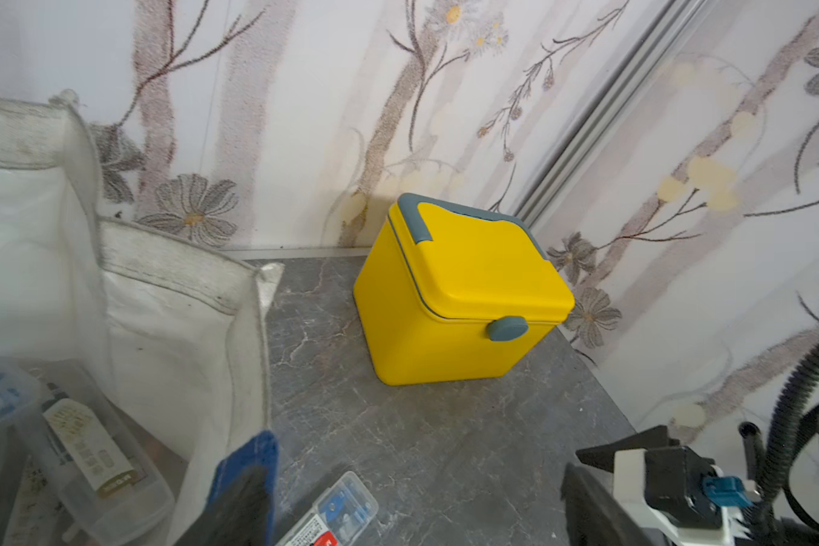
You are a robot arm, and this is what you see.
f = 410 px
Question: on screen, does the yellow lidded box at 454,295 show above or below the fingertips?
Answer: Above

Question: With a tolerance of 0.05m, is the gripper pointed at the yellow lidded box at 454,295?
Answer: No

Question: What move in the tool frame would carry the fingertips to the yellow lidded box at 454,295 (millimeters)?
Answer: Right 36mm, then down 111mm, then forward 250mm

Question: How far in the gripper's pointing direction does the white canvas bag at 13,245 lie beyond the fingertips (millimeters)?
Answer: 120mm

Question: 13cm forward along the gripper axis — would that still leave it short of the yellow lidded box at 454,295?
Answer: Yes

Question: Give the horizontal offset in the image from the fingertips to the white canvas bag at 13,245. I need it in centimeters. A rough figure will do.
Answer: Left 20cm

